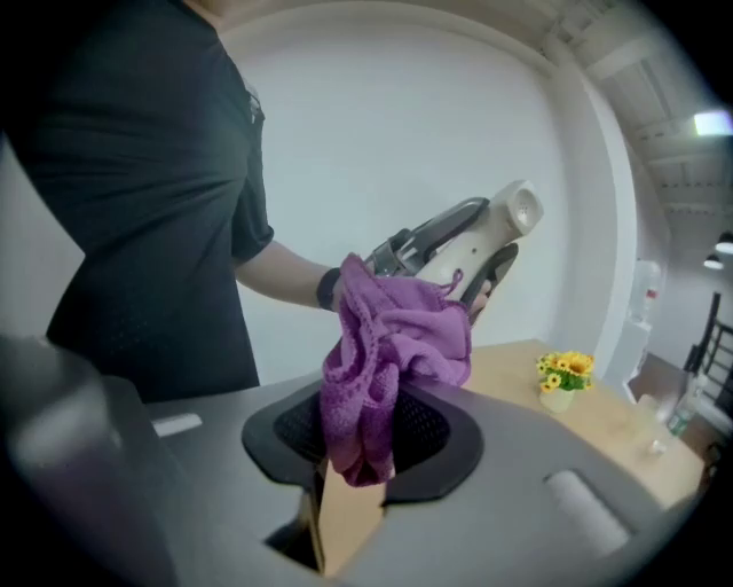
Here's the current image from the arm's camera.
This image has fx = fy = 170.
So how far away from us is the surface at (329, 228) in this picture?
The camera is 25.9 inches from the surface at (329, 228).
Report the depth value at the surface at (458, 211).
Depth: 5.7 inches.
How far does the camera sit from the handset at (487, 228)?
Estimated at 5.7 inches.
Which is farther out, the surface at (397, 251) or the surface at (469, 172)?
The surface at (469, 172) is further.
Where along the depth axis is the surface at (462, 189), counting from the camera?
23.8 inches.
